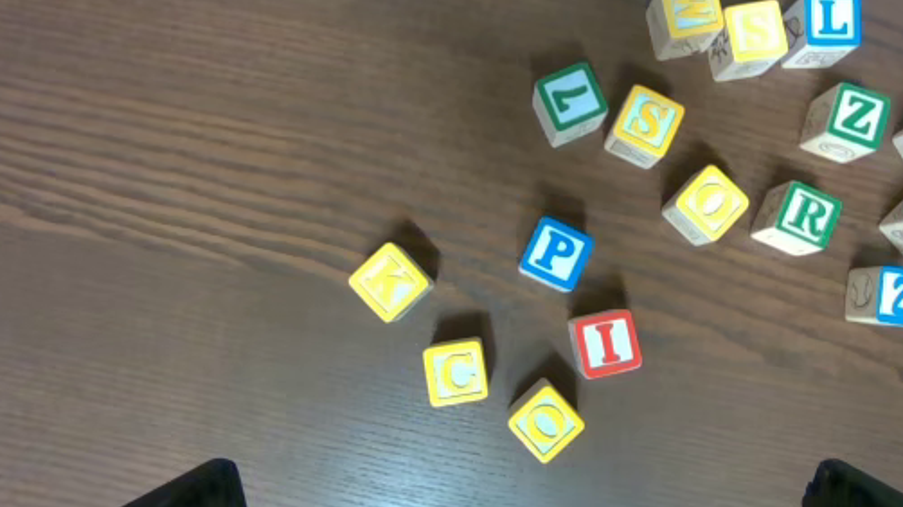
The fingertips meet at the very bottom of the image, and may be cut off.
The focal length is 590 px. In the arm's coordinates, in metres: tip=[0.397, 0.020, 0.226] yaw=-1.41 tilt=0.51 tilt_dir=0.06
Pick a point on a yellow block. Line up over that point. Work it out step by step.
Yellow block: at (454, 360)
Spot straight below the gripper: (495, 370)
Offset right in the image: about -0.021 m
Offset up in the image: about 0.007 m
Image right, in the arm's axes = (cos(yaw), sin(yaw)) = (cos(-1.41), sin(-1.41)) = (0.160, -0.987)
Image up, in the arm's axes = (-sin(yaw), cos(yaw)) = (0.987, 0.160)
Move = offset right * image right + offset up * image up = -0.021 * (0.160, -0.987) + 0.007 * (0.987, 0.160) = (0.004, 0.022) m
Goal = tip + move = (0.397, 0.020) + (0.004, 0.022) = (0.401, 0.042) m
Length of the move = sqrt(0.004^2 + 0.022^2) = 0.022 m
Lined up to begin with (within 0.02 m)? 0.022 >= 0.02, so no
